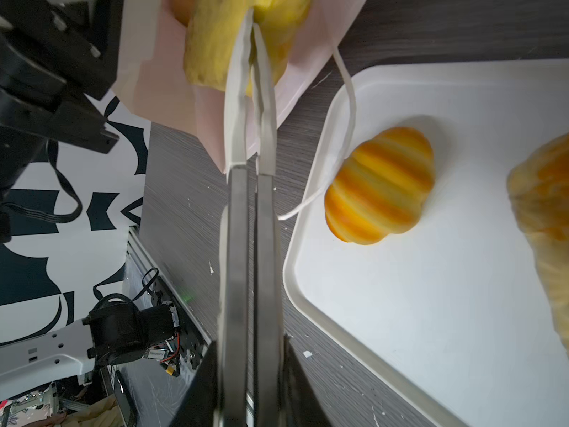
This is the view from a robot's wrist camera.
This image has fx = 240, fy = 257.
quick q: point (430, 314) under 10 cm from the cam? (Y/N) N.
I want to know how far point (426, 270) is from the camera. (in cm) ~19.7 cm.
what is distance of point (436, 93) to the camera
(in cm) ~19.0 cm.
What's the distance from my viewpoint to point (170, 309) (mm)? ~425 mm.
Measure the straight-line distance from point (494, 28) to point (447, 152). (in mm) ~73 mm.
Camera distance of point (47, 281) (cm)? ~51.0 cm.
